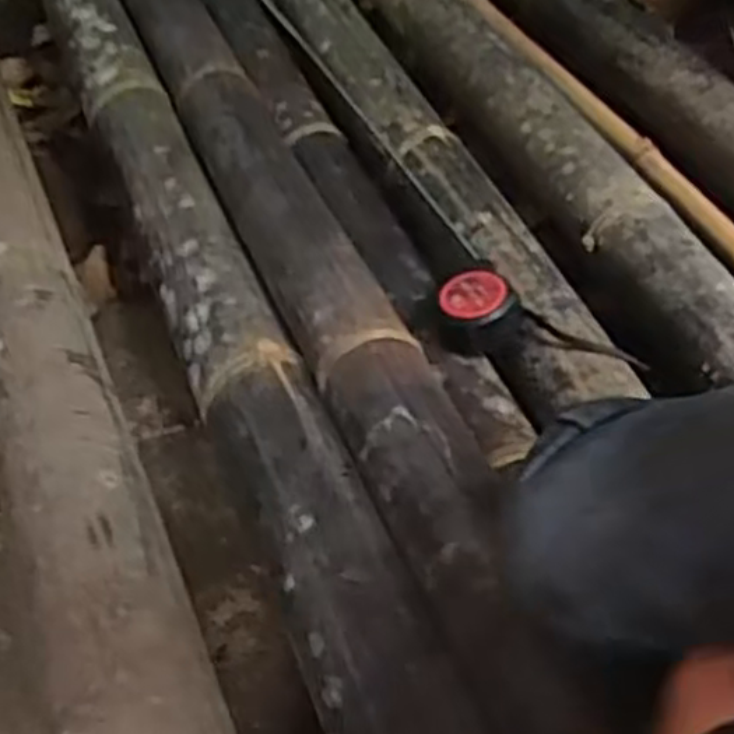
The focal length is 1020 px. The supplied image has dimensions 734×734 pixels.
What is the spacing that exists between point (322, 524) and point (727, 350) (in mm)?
345

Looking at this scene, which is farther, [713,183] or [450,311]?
[713,183]

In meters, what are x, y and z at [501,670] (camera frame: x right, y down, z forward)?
(0.080, 0.180, 0.591)

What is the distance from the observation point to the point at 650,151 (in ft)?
3.555

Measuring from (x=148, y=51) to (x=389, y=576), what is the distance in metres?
0.808

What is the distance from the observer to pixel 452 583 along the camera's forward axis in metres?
0.638

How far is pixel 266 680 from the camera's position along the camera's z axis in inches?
29.94

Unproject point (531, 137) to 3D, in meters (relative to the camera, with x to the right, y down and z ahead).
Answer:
(0.167, -0.228, 1.007)

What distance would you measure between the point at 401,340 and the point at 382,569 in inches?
7.85

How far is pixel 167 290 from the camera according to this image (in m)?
0.941

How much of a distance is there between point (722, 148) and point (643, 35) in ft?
0.730

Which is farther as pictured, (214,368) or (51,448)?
(214,368)

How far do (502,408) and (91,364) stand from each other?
312mm

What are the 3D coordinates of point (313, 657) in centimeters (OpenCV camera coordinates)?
(-3.2, 18.8, 66.2)

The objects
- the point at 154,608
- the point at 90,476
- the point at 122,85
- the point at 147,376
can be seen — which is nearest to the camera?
the point at 154,608

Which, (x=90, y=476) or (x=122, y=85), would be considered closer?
(x=90, y=476)

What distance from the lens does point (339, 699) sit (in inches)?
24.80

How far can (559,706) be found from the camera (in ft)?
1.850

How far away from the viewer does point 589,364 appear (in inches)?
31.90

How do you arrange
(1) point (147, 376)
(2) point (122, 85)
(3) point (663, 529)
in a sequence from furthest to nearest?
(2) point (122, 85) → (1) point (147, 376) → (3) point (663, 529)

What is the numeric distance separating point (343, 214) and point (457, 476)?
397 millimetres

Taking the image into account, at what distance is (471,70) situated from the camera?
1.113 meters

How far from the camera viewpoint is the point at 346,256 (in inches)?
35.43
